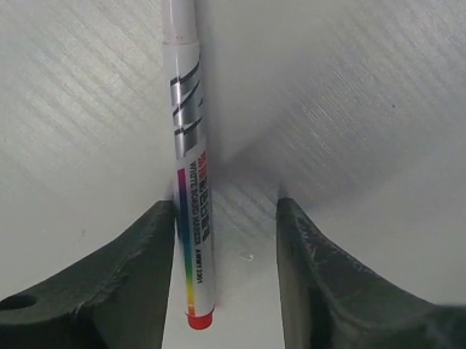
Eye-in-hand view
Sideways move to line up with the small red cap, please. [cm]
Left by 0.9 cm

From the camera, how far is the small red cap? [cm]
Around 16.2 cm

